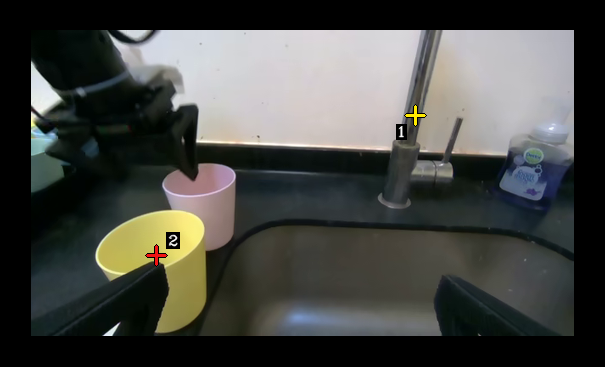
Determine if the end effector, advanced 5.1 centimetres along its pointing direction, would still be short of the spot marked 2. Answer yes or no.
Yes
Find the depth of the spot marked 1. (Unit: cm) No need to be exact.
35 centimetres from the camera.
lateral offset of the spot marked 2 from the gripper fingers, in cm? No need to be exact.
Close to 14 centimetres to the left.
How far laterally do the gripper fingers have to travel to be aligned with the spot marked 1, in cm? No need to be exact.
14 centimetres to the right, more or less.
